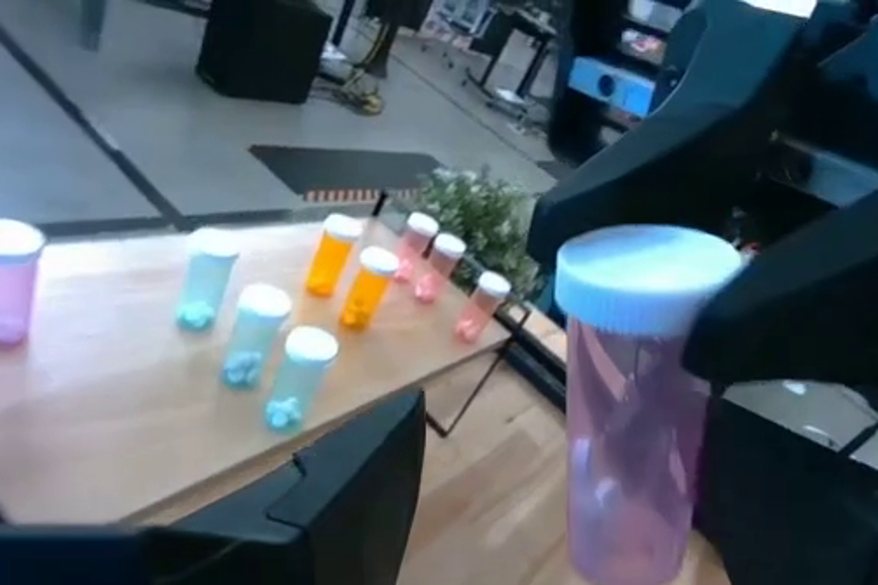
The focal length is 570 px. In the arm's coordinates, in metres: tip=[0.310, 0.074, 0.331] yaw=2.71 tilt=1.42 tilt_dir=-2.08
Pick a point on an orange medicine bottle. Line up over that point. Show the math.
Orange medicine bottle: pixel (379, 262)
Spot straight below the gripper: (565, 417)
Gap right in the image ≈ -0.050 m
Gap up in the image ≈ 0.288 m
Image right, in the arm's axes = (cos(yaw), sin(yaw)) = (cos(2.71), sin(2.71)) = (-0.908, 0.418)
Image up, in the arm's axes = (-sin(yaw), cos(yaw)) = (-0.418, -0.908)
Move = gap right × image right + gap up × image up = -0.050 × (-0.908, 0.418) + 0.288 × (-0.418, -0.908) = (-0.075, -0.282) m
Target = tip + move = (0.310, 0.074) + (-0.075, -0.282) = (0.235, -0.208) m
Length of the move = √((-0.075)² + (-0.282)²) = 0.292 m
Already lined up (within 0.02 m)? 0.292 ≥ 0.02, so no
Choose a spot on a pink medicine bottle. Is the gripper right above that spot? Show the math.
Pink medicine bottle: pixel (423, 227)
Spot straight below the gripper: (565, 417)
Gap right in the image ≈ -0.030 m
Gap up in the image ≈ 0.386 m
Image right, in the arm's axes = (cos(yaw), sin(yaw)) = (cos(2.71), sin(2.71)) = (-0.908, 0.418)
Image up, in the arm's axes = (-sin(yaw), cos(yaw)) = (-0.418, -0.908)
Move = gap right × image right + gap up × image up = -0.030 × (-0.908, 0.418) + 0.386 × (-0.418, -0.908) = (-0.134, -0.363) m
Target = tip + move = (0.310, 0.074) + (-0.134, -0.363) = (0.176, -0.289) m
Length of the move = √((-0.134)² + (-0.363)²) = 0.387 m
Lined up (within 0.02 m)? 0.387 ≥ 0.02, so no
